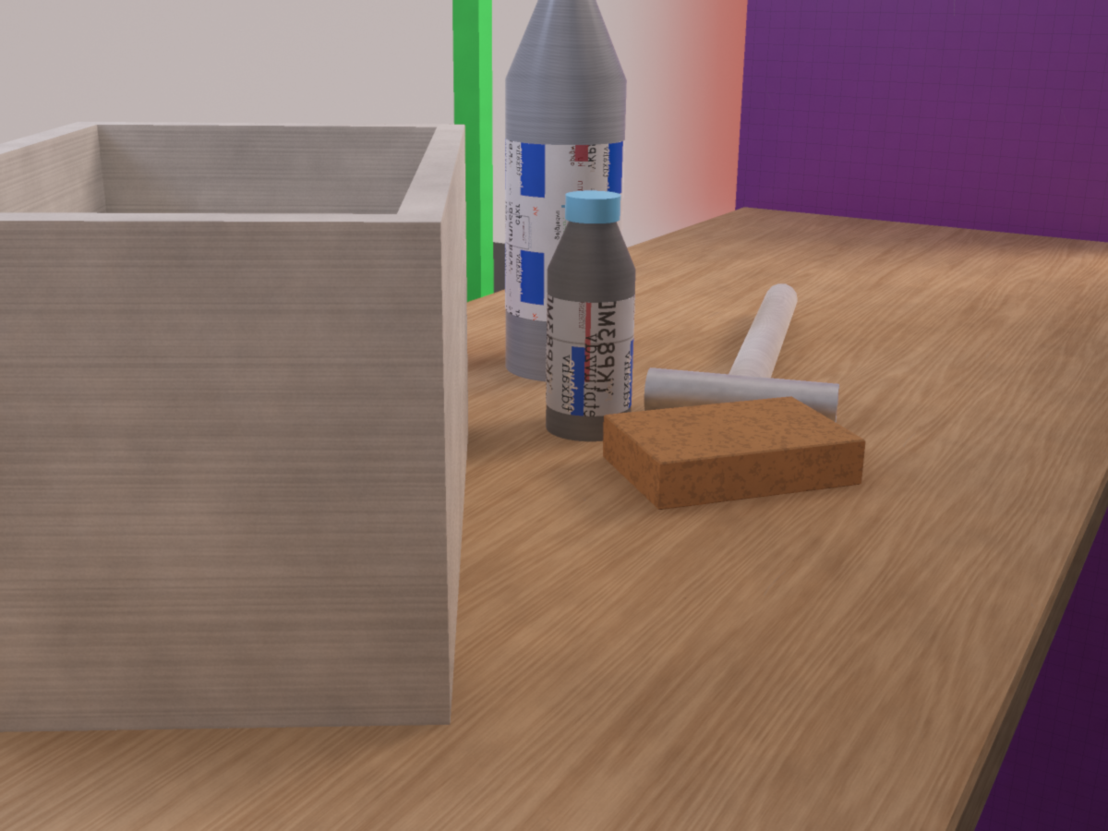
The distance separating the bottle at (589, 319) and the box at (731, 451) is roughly 11.4 cm.
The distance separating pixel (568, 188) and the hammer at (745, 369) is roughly 15.4 cm.
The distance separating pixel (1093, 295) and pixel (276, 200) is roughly 72.9 cm.
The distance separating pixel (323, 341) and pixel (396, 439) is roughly 3.8 cm.
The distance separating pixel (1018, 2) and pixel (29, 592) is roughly 118.5 cm.
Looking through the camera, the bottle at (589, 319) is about 65.2 cm away.
